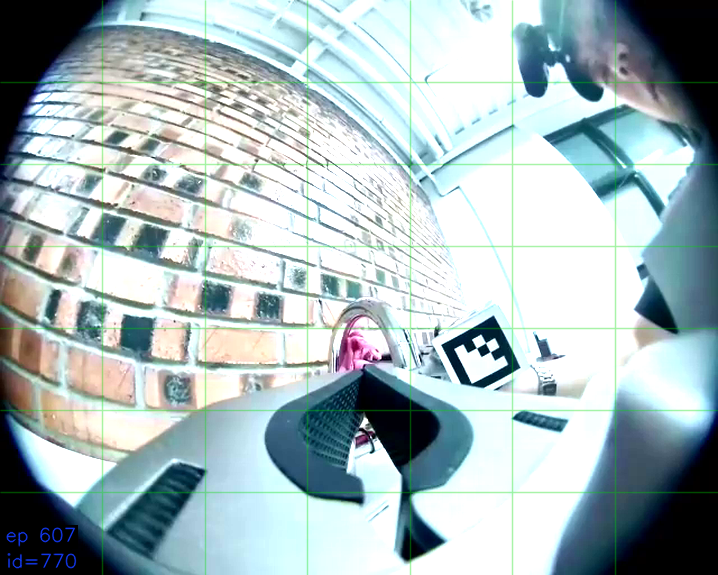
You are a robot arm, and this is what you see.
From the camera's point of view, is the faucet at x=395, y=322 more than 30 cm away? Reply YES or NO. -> NO.
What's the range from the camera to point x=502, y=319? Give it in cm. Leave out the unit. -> 11.5
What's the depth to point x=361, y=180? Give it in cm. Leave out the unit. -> 61.9
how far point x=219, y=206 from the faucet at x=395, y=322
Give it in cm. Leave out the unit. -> 32.2
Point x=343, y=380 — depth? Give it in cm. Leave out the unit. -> 8.7
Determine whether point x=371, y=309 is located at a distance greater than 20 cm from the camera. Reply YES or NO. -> NO.
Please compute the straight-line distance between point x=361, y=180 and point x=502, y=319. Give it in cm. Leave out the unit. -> 68.9
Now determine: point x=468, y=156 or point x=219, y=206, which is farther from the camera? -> point x=468, y=156
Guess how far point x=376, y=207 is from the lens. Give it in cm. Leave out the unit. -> 62.8
